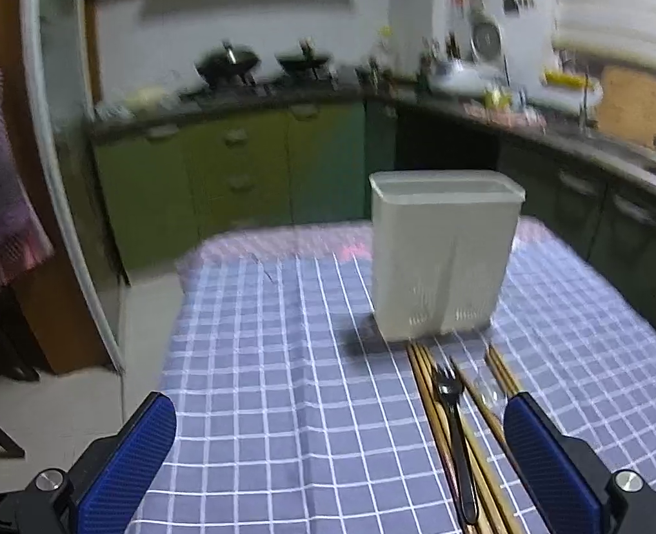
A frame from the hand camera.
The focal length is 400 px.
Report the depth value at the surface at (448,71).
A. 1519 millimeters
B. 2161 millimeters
A.
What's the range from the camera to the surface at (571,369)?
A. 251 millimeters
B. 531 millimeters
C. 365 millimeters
C.
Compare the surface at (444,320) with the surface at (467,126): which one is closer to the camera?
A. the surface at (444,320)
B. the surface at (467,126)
A.
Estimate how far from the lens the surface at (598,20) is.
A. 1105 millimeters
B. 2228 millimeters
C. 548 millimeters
A.
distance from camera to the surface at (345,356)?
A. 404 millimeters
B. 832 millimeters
A.
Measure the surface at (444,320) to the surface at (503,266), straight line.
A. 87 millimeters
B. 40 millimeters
A.
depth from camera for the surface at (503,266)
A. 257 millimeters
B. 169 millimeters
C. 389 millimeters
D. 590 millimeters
C.
